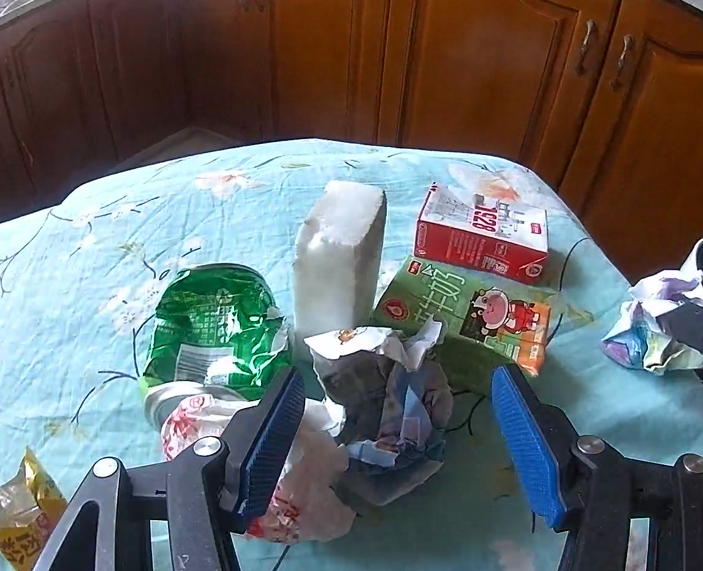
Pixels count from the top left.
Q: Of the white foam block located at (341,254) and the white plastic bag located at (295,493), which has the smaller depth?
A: The white plastic bag
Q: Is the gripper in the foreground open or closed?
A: It is open.
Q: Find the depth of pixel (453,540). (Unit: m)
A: 0.132 meters
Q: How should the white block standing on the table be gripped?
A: Grip it gently by its sides so it doesn't get dented or crumble.
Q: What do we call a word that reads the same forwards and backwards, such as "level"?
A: It is called a palindrome.
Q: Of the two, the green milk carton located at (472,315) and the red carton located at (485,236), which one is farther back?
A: The red carton
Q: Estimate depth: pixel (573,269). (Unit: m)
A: 0.235 meters
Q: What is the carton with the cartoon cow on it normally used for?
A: It is normally used to hold milk for drinking.
